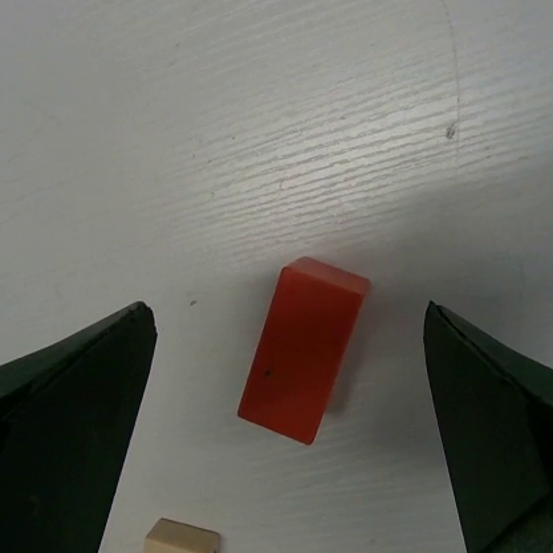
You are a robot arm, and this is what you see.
TCP lateral offset to the brown block at pixel [175, 547]: left: 51 millimetres
the brown block at pixel [175, 547] depth estimate: 221 millimetres
the orange-red block at pixel [317, 299] lateral offset from jaws: right: 9 millimetres
fingertip plane to the orange-red block at pixel [317, 299]: 22 millimetres
